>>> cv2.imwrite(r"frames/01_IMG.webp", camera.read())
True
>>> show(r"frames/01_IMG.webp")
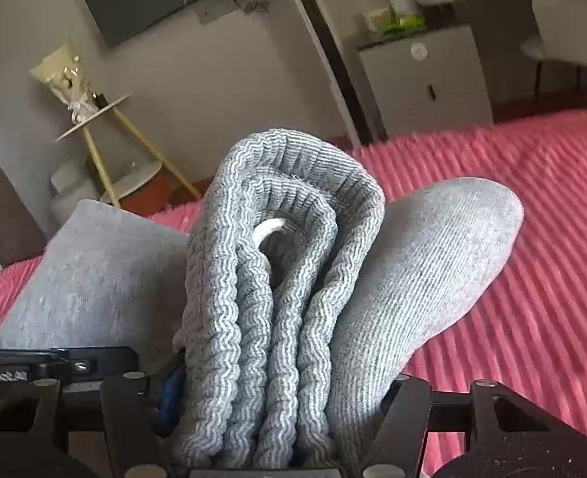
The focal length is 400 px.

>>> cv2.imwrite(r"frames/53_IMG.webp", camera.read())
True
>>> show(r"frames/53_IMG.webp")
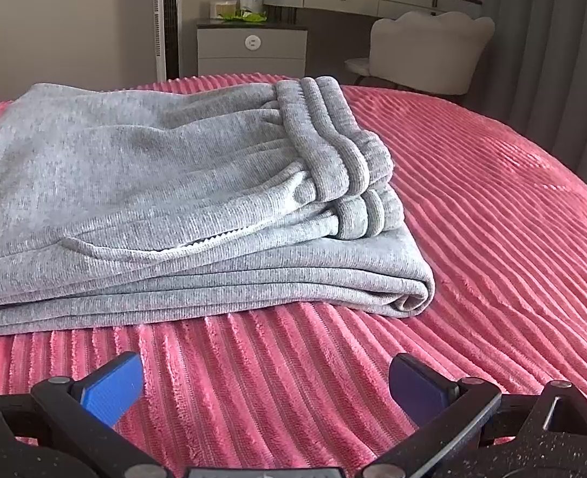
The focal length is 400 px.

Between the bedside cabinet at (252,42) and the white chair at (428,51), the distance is 0.60 meters.
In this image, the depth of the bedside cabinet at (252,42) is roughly 1.29 meters.
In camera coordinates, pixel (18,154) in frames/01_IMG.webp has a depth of 2.22 meters.
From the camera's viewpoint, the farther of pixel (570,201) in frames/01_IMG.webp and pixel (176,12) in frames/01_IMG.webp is pixel (176,12) in frames/01_IMG.webp.
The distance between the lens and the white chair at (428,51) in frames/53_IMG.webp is 1.19 meters.
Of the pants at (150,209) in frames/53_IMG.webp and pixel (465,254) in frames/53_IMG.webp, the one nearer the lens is the pants at (150,209) in frames/53_IMG.webp.
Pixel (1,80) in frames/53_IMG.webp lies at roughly 1.45 meters from the camera.
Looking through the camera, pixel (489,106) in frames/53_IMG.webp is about 1.39 meters away.
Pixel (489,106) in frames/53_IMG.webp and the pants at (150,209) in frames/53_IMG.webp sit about 1.54 meters from each other.
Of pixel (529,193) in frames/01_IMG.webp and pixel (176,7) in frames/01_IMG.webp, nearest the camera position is pixel (529,193) in frames/01_IMG.webp.
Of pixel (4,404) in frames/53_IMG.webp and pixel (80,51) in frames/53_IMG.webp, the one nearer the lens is pixel (4,404) in frames/53_IMG.webp.
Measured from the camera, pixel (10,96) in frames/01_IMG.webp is 1.97 meters away.
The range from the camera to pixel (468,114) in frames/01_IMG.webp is 1.23 meters.
